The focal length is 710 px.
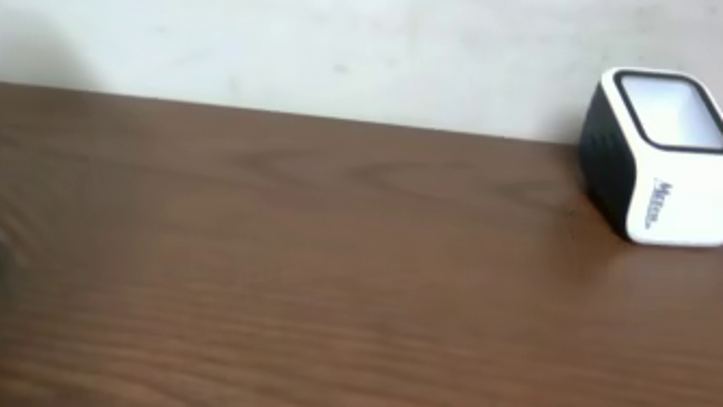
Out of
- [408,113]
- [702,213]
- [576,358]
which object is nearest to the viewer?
[576,358]

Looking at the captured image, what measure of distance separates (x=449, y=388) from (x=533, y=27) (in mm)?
329

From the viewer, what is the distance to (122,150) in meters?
0.497

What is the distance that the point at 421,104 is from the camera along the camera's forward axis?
596 mm

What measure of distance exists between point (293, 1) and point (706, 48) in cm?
32.8

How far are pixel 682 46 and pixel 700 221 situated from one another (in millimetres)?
169

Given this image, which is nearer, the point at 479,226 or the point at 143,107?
the point at 479,226

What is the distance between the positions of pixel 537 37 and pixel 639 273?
8.20 inches

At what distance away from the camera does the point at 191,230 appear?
0.427m

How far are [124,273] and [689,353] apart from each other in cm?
32.0

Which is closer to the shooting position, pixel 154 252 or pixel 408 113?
pixel 154 252

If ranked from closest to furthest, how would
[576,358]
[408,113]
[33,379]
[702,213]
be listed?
[33,379] → [576,358] → [702,213] → [408,113]

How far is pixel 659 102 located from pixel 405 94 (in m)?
0.189

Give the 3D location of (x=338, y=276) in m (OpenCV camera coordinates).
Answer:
(-0.014, 0.043, 0.414)

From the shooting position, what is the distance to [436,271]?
435mm

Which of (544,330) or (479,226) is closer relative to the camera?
(544,330)

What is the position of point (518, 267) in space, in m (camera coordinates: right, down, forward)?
(0.098, 0.041, 0.454)

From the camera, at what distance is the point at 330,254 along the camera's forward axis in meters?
0.432

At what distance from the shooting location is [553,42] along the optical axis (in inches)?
22.62

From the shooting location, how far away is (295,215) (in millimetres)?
462

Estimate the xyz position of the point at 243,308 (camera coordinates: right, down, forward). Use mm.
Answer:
(-64, 57, 374)

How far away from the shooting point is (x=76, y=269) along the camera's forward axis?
0.378 m

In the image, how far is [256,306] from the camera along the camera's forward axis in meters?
0.377
